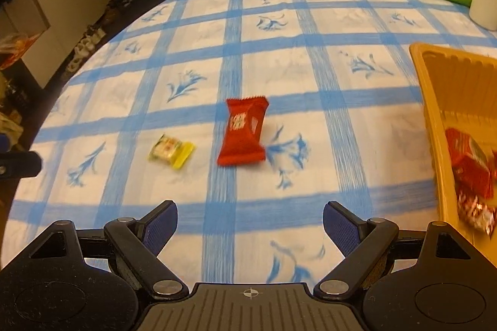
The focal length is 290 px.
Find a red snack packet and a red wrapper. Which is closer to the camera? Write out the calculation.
Red snack packet: at (241, 147), depth ≈ 24.9 cm
Red wrapper: at (475, 213), depth ≈ 17.1 cm
Comparison: 17.1 < 24.9
Closer to the camera: red wrapper
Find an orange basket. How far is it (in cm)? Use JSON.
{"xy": [475, 95], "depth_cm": 23.1}
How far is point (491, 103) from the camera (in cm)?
22.8
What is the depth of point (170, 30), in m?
0.448
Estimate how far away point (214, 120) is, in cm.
29.7
